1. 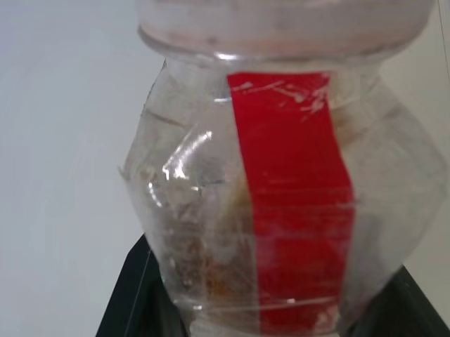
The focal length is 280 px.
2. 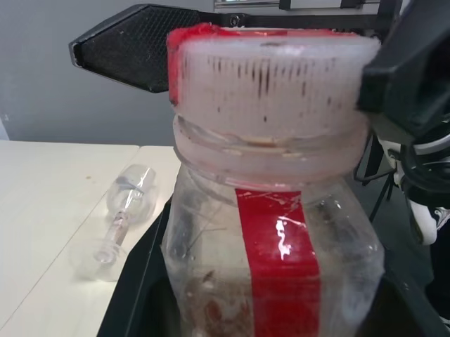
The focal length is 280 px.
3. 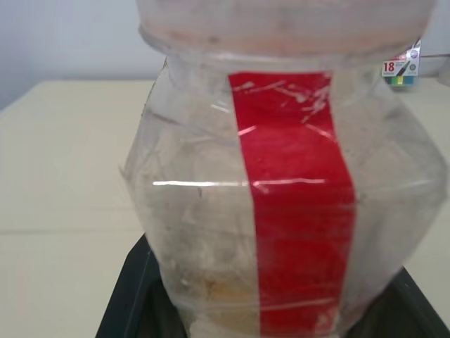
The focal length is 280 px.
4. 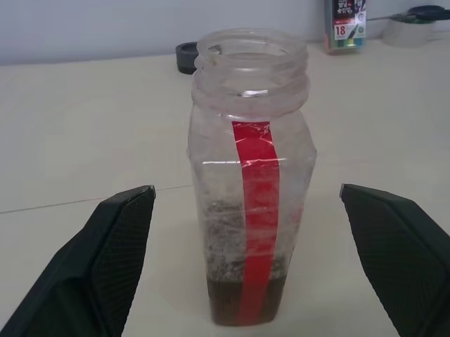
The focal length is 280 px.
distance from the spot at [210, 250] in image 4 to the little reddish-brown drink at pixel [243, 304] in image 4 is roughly 1.8 inches
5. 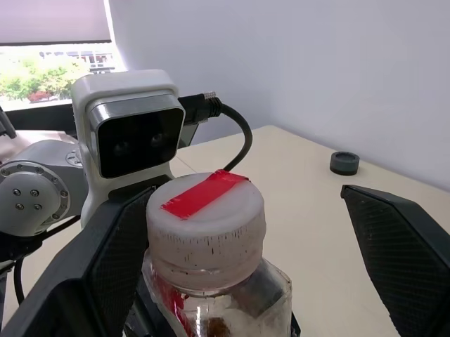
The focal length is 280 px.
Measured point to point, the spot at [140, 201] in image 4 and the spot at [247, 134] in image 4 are 1.6 inches apart.
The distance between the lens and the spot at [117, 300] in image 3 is 2.4 inches.
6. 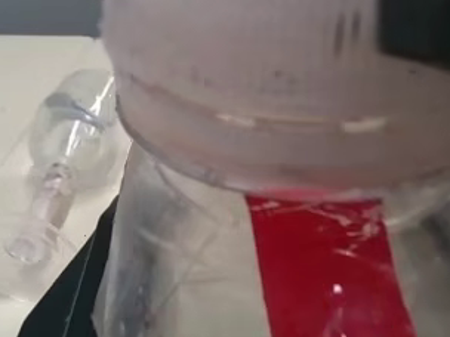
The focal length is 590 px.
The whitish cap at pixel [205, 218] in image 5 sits 3.2 inches from the camera.
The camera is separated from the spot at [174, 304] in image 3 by 2.6 inches.
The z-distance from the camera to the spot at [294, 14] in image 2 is 4.1 inches.
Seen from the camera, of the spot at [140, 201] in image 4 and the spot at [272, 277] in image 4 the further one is the spot at [272, 277] in image 4.
